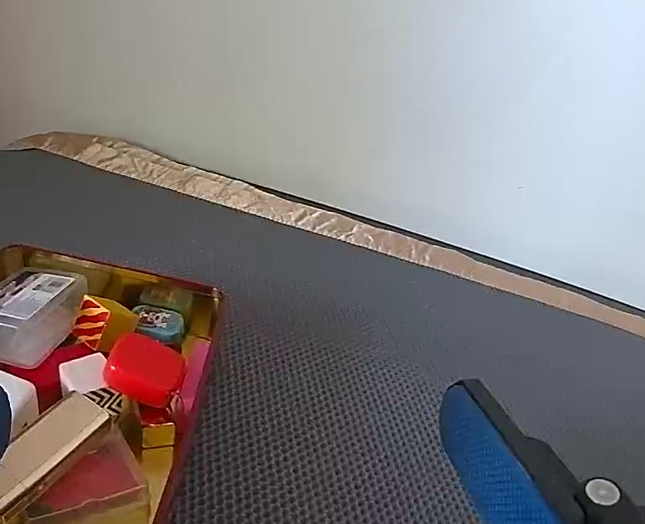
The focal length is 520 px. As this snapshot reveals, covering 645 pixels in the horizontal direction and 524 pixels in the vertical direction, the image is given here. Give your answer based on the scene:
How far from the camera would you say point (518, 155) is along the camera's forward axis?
566mm

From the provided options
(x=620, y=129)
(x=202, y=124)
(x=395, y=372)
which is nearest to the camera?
(x=395, y=372)

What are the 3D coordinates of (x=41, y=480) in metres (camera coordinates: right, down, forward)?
(-0.125, 0.105, 0.199)

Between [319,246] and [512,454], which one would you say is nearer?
[512,454]

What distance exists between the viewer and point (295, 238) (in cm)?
55.0

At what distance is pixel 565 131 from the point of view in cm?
53.8

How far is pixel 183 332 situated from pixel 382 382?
0.152 m

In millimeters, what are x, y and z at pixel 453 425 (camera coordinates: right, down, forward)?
(30, 36, 109)

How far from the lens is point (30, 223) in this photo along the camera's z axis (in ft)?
1.517

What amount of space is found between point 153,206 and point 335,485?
1.254 feet

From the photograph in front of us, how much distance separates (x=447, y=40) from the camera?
0.535 meters

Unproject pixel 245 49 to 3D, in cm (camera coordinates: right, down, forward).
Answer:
(-9.1, -26.7, 60.7)

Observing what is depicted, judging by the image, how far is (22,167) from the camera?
1.870ft

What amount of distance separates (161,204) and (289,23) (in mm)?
267

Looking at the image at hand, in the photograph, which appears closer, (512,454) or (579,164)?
(512,454)

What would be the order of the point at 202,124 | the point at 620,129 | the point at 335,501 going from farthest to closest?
the point at 202,124, the point at 620,129, the point at 335,501

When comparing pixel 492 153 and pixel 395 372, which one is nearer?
pixel 395 372

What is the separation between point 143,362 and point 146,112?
0.508 m

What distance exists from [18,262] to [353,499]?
288 mm

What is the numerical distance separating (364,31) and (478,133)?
0.177 m

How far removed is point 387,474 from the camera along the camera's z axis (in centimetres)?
30.3

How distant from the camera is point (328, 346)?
0.403m

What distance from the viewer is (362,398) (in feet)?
1.182
